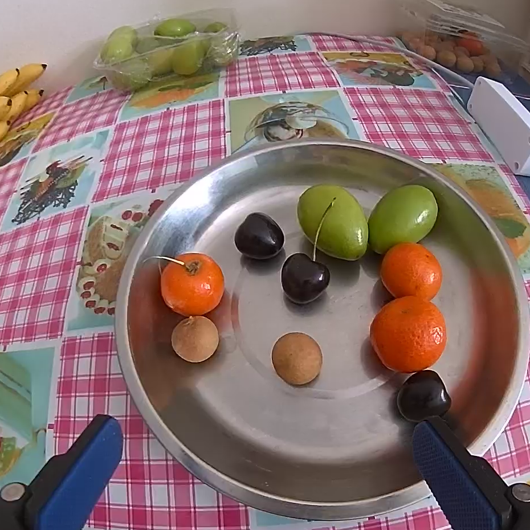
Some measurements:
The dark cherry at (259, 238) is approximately 3 cm in width.
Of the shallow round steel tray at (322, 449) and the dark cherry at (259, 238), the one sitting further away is the dark cherry.
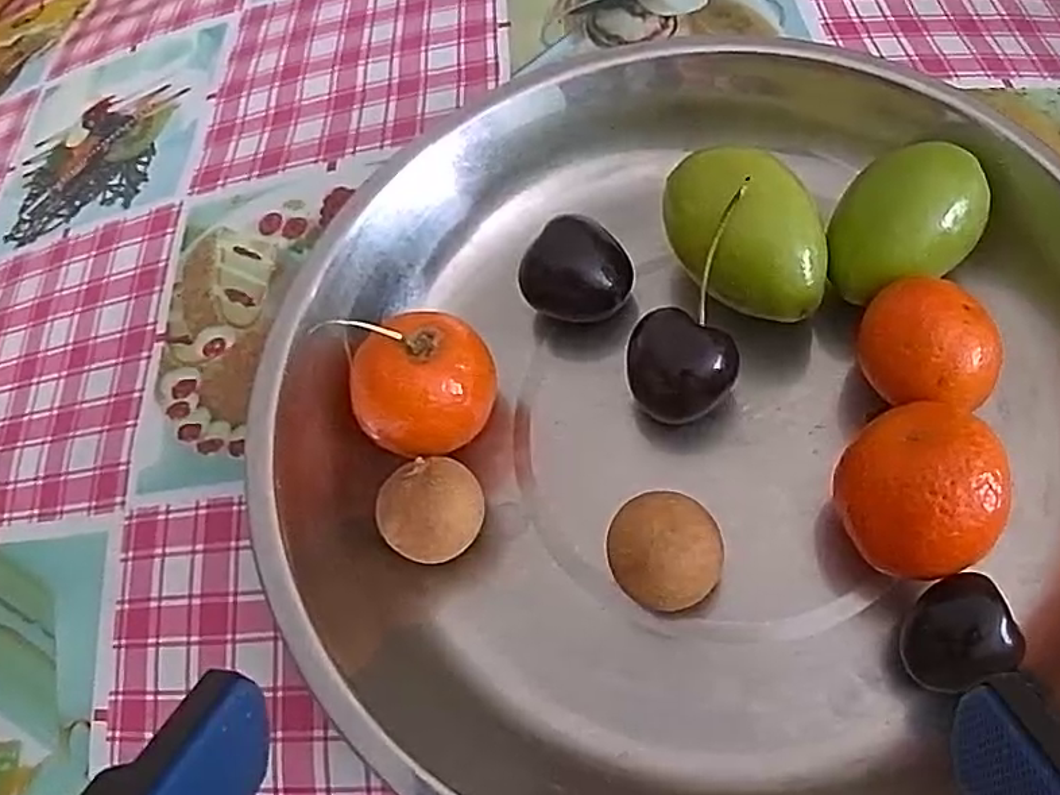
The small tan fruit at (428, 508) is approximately 3 cm in width.
